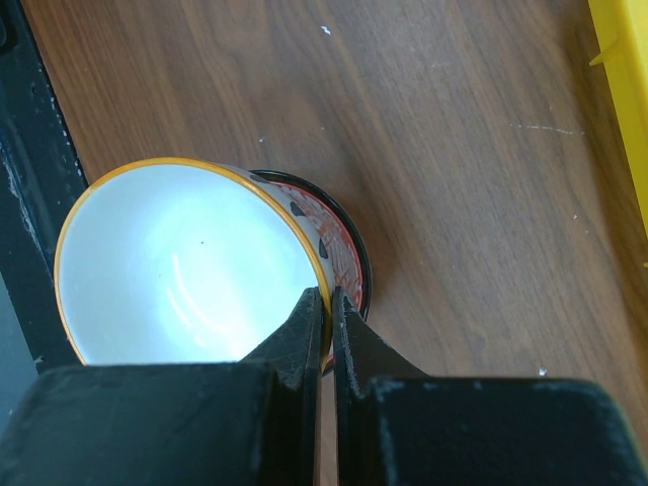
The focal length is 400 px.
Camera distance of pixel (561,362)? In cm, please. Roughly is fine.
26
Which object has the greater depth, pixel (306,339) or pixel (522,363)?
pixel (522,363)
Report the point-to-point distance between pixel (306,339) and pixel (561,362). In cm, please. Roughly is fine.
24
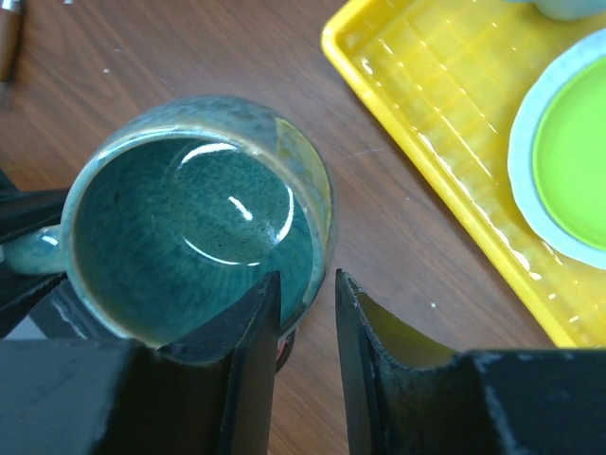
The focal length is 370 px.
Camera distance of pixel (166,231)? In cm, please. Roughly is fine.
18
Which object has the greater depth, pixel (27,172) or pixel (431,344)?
pixel (27,172)
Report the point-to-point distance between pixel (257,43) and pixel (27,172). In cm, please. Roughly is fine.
33
